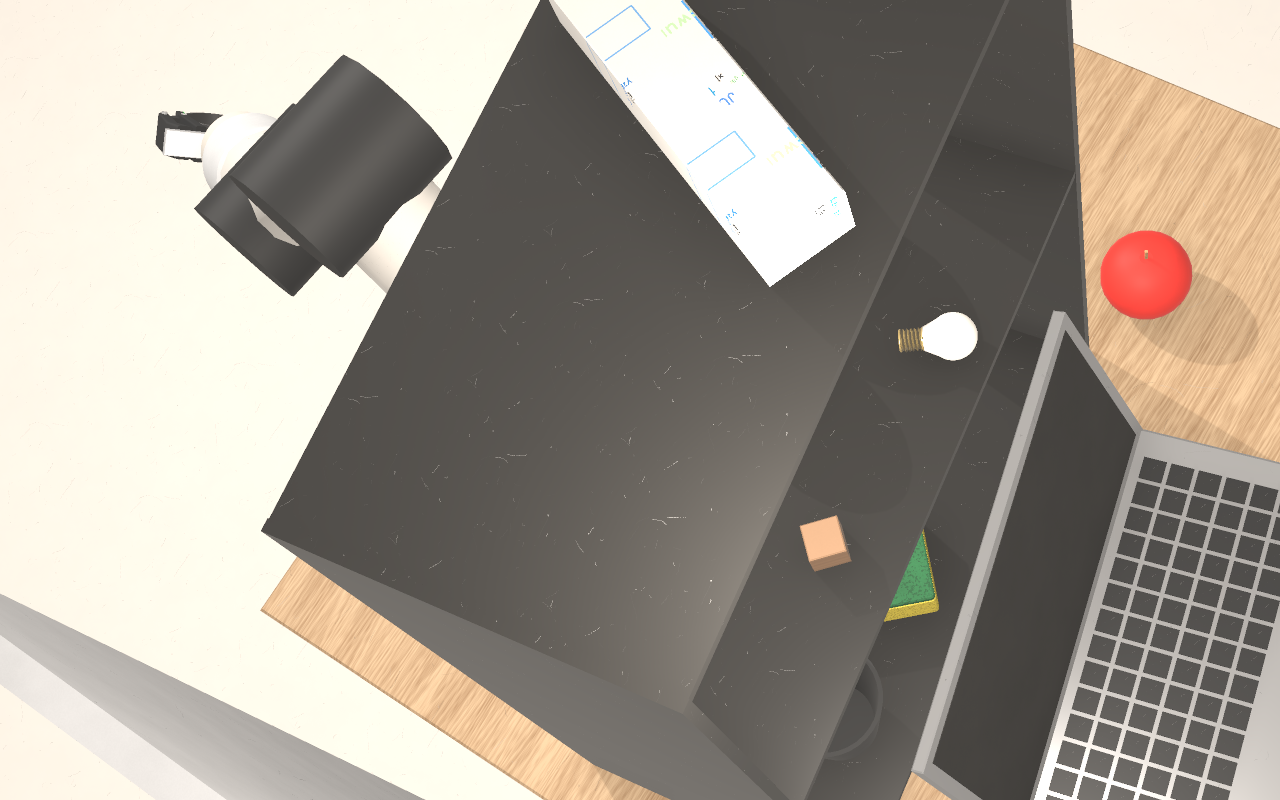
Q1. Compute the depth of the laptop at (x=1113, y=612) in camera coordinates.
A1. 4.2 ft

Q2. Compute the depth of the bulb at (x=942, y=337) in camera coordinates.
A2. 3.5 ft

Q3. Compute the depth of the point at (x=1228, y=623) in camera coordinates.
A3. 4.2 ft

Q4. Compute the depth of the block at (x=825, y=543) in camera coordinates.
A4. 3.4 ft

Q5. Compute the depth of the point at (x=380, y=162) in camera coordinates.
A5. 3.6 ft

